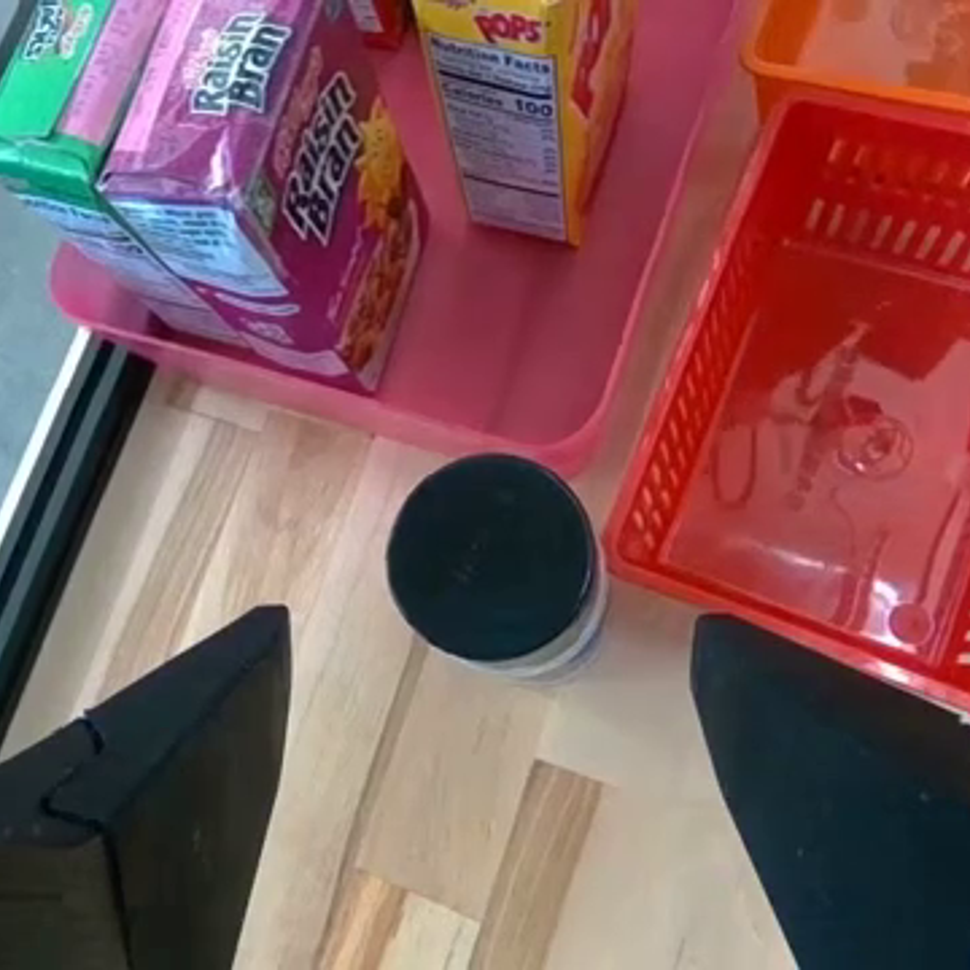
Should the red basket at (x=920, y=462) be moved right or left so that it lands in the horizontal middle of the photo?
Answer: left
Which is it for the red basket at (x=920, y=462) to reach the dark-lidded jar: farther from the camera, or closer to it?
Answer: closer
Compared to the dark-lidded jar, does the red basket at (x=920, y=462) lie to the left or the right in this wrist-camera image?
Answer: right
